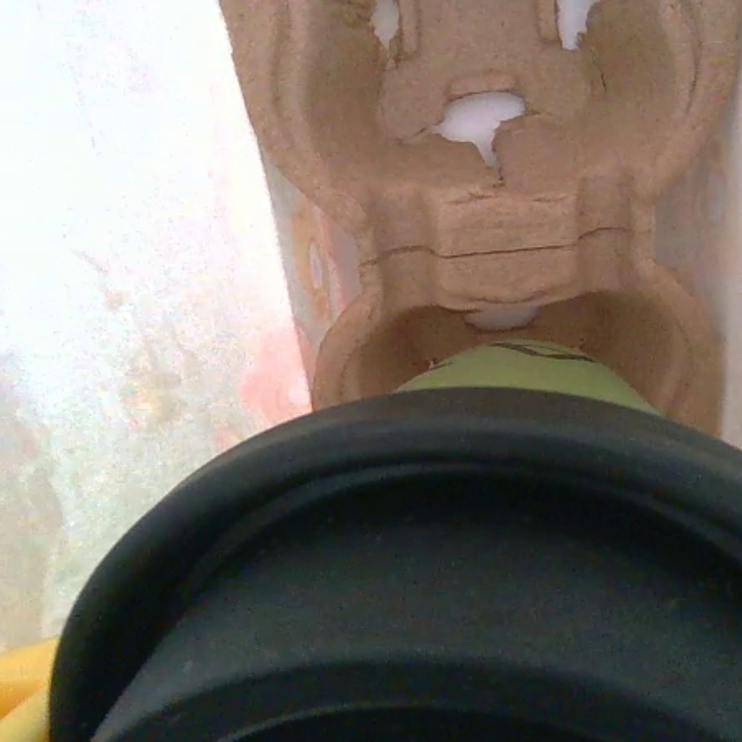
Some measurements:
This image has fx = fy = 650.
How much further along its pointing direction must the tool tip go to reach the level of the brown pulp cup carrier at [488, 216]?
8.2 cm
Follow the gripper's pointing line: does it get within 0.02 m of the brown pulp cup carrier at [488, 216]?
No
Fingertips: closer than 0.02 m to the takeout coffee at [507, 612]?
No
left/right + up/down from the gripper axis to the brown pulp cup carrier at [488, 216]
0.4 cm right, then 4.5 cm up
